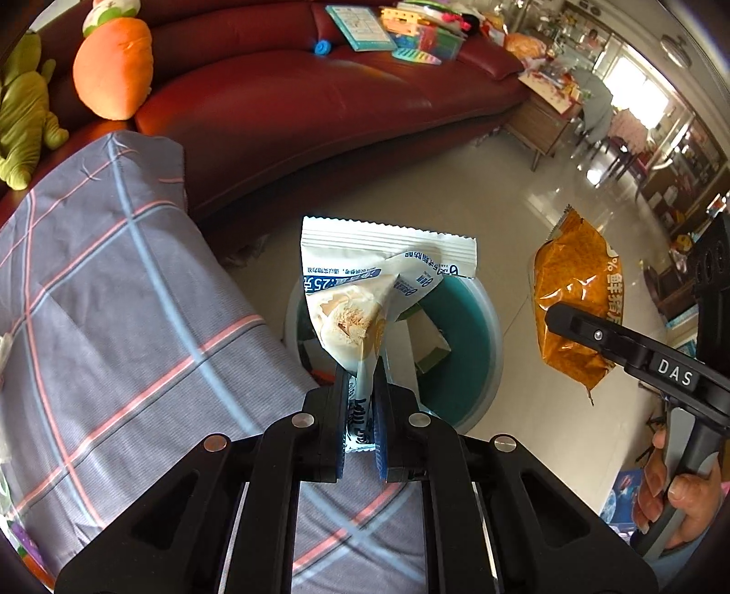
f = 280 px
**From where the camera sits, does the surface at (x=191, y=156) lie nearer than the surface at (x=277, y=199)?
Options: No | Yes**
Yes

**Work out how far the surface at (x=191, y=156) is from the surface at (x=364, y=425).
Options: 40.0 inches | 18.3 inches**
18.3 inches

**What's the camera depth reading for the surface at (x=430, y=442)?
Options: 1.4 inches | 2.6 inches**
2.6 inches

